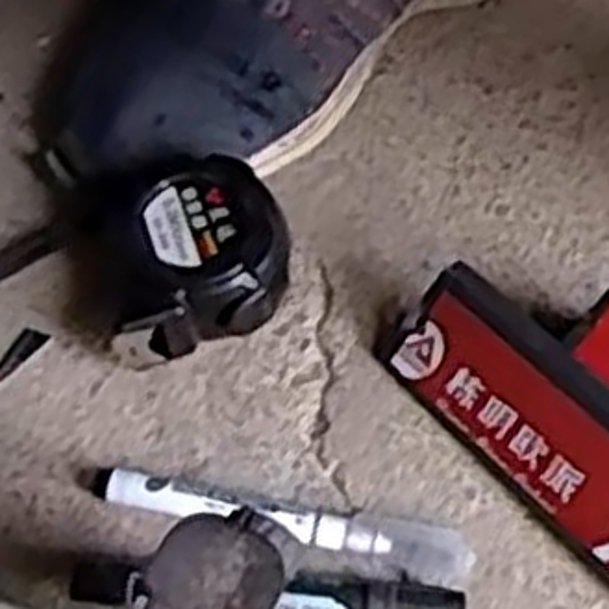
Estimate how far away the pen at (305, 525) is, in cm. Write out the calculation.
Opposite edges: (88, 484), (475, 561)
Real span across the line of sight ≈ 13.5 cm
Apparent span = √((475 - 88)² + (561 - 484)²) = 395 px
Focal length ≈ 1320 px
Distance = focal length · real span / apparent span = 1320 · 13.5 / 395 = 45.1 cm
